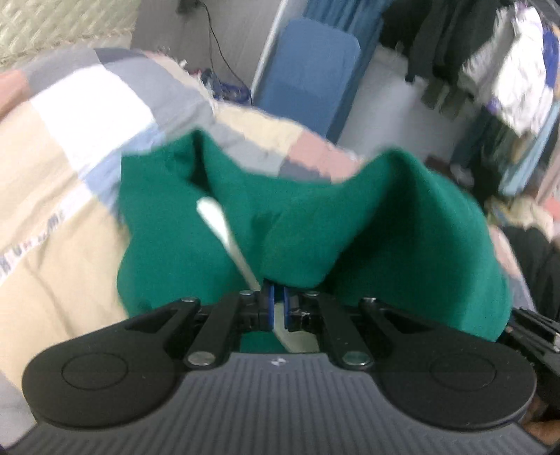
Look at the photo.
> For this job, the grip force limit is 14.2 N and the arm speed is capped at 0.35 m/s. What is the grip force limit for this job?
The grip force limit is 14.2 N.
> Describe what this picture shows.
A black gripper points at a crumpled green cloth with a white stripe lying on a patchwork-patterned bedcover, with something blue and some hanging clothes in the blurry background.
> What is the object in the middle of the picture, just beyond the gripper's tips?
It is a crumpled piece of green fabric with a white stripe, possibly a garment.
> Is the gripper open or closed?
The gripper looks closed, with its tips together.
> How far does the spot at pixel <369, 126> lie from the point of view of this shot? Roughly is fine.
Approximately 204 cm
